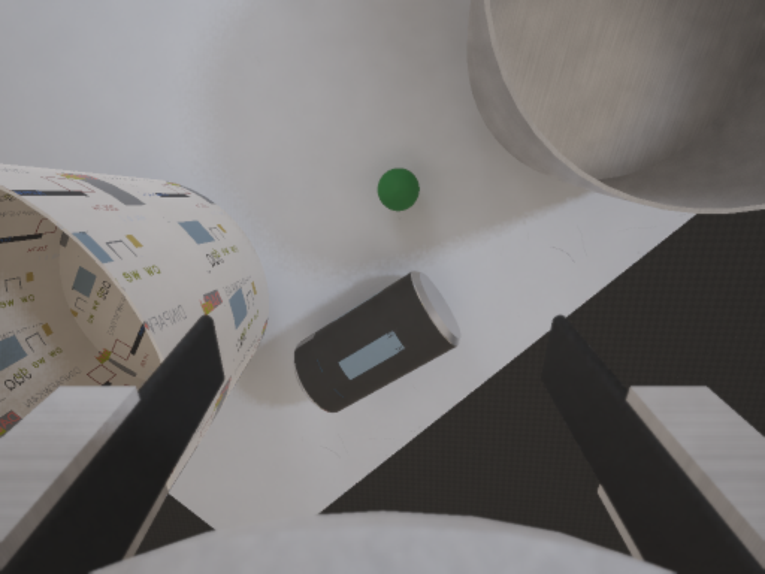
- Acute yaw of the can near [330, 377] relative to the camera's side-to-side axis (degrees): 35
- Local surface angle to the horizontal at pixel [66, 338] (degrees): 83
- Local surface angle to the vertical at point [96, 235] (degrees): 6
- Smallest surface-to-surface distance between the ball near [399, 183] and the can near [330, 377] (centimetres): 4.6
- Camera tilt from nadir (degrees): 19
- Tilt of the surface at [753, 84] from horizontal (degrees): 87
